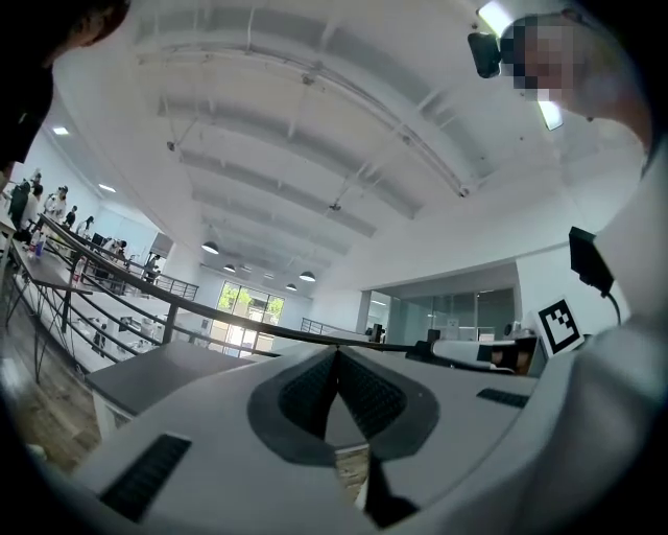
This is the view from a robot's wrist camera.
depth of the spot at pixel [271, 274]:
674 cm.
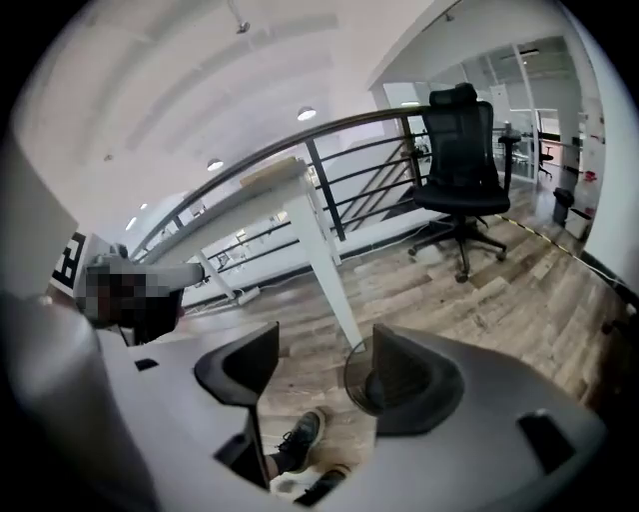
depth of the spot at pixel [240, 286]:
136 cm.
